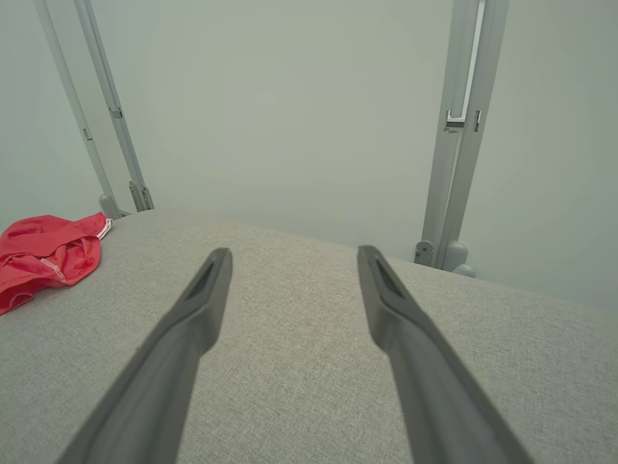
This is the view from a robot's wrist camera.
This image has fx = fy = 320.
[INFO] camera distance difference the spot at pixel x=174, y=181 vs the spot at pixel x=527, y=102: 0.509 metres
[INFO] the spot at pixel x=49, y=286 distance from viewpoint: 0.390 metres
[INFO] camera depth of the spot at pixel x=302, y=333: 0.310 metres
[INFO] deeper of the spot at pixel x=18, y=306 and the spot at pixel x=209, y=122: the spot at pixel x=209, y=122
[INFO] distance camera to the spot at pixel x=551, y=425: 0.231 metres
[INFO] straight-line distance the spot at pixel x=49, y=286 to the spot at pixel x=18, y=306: 0.040 metres
